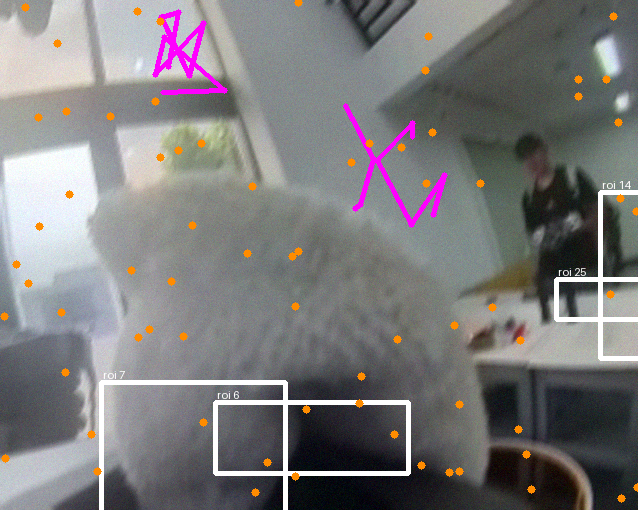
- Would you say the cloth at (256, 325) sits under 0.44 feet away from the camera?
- Yes
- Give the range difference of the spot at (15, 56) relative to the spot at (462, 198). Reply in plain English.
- Depth difference is -5.7 feet.
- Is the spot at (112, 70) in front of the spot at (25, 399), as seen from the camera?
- No
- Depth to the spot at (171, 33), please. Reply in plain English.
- It's roughly 7.6 feet from the lens.
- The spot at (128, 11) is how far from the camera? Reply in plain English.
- 7.0 feet.
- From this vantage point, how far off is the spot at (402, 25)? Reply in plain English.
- Close to 7.4 feet.
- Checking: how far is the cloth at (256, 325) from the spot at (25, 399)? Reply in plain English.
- ~0.8 feet
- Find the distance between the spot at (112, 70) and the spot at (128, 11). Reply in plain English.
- It's about 2.6 feet.
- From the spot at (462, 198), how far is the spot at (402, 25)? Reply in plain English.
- Around 5.5 feet, point to point.
